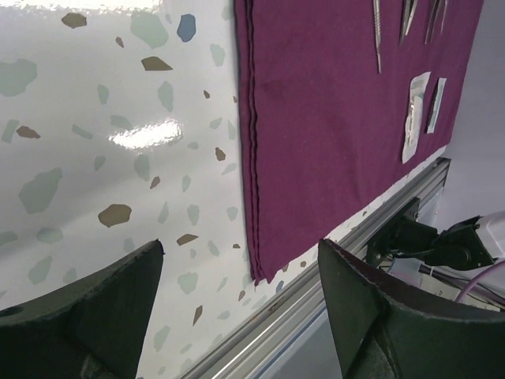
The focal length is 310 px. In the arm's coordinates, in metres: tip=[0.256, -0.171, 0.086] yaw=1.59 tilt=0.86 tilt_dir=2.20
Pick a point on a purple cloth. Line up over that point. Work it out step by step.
Purple cloth: pixel (323, 118)
Spot straight below the gripper: (161, 196)
Error right in the picture ≈ 0.172 m
Error up in the picture ≈ 0.032 m
Picture right, in the arm's axes = (cos(yaw), sin(yaw)) = (cos(1.59), sin(1.59)) = (-0.019, 1.000)
Picture up, in the arm's axes = (-sin(yaw), cos(yaw)) = (-1.000, -0.019)
Move = error right · picture right + error up · picture up = 0.172 · (-0.019, 1.000) + 0.032 · (-1.000, -0.019) = (-0.035, 0.171) m
New position = tip + move = (0.256, -0.171) + (-0.035, 0.171) = (0.221, 0.000) m
Distance to move = √((-0.035)² + 0.171²) = 0.175 m
Lined up to begin with (within 0.02 m)? 0.175 ≥ 0.02, so no
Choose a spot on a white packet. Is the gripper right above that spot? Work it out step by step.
White packet: pixel (420, 82)
Spot straight below the gripper: (161, 196)
Error right in the picture ≈ 0.422 m
Error up in the picture ≈ 0.058 m
Picture right, in the arm's axes = (cos(yaw), sin(yaw)) = (cos(1.59), sin(1.59)) = (-0.019, 1.000)
Picture up, in the arm's axes = (-sin(yaw), cos(yaw)) = (-1.000, -0.019)
Move = error right · picture right + error up · picture up = 0.422 · (-0.019, 1.000) + 0.058 · (-1.000, -0.019) = (-0.066, 0.421) m
New position = tip + move = (0.256, -0.171) + (-0.066, 0.421) = (0.190, 0.250) m
Distance to move = √((-0.066)² + 0.421²) = 0.426 m
Lined up (within 0.02 m)? 0.426 ≥ 0.02, so no
